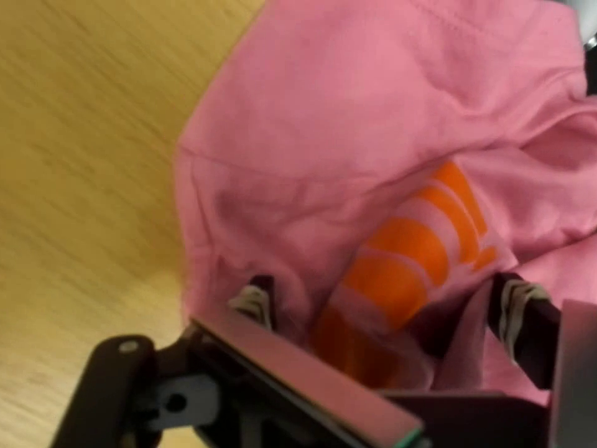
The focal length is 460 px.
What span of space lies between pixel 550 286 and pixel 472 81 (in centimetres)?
8.2

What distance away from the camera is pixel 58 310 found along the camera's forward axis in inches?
5.68

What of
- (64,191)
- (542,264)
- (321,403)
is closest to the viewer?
(321,403)

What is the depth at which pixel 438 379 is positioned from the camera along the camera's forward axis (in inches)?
6.09

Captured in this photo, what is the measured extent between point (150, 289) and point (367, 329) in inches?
2.87

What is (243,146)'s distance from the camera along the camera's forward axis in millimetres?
148

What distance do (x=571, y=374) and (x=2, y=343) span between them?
15.6 centimetres

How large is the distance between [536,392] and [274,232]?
0.359 ft

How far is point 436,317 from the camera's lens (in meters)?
0.159

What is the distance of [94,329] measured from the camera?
0.490 ft

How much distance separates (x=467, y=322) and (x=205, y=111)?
113 millimetres

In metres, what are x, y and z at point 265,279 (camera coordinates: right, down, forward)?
(-0.011, 0.018, 0.148)

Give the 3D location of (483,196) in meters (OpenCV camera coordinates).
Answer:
(0.063, -0.009, 0.155)

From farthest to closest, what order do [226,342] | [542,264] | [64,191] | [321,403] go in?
[542,264]
[64,191]
[226,342]
[321,403]

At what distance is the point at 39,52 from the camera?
0.124m

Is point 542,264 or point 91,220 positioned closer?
point 91,220

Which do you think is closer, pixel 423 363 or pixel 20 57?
pixel 20 57

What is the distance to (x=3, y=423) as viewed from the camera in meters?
0.149

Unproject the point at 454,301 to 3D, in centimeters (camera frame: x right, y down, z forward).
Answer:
(5.5, 2.7, 16.0)

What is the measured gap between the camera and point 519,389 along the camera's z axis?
0.537 feet

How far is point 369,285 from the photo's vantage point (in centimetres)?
14.7

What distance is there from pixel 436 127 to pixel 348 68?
0.036 m

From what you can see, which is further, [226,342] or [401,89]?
[401,89]
